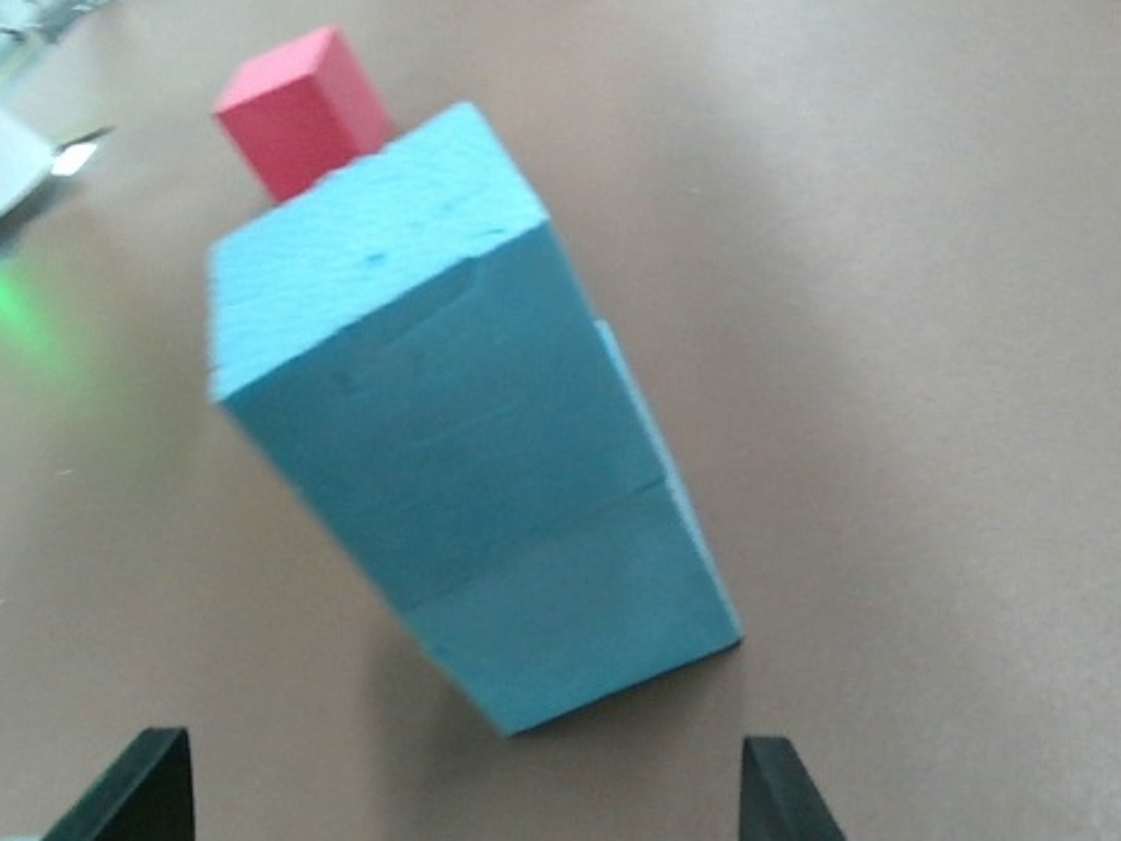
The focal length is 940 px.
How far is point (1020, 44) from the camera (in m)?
0.339
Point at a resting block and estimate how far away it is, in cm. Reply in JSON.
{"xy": [302, 112], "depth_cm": 46.6}
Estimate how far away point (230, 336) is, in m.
0.161
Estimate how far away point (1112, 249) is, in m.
0.255
